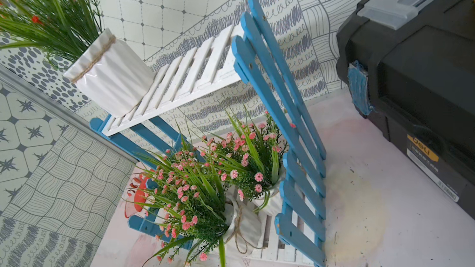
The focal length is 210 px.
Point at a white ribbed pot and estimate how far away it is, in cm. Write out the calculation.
Pixel: (117, 80)
Edge pixels: (91, 98), (134, 52)
Apparent span = √((134 - 91)² + (98 - 52)²) = 63 px
Real span ≈ 8.3 cm
Distance from the camera = focal length · real span / apparent span = 210 · 8.3 / 63 = 27.7 cm
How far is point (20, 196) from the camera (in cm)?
61.1
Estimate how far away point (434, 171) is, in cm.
28.6
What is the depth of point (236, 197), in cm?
38.4
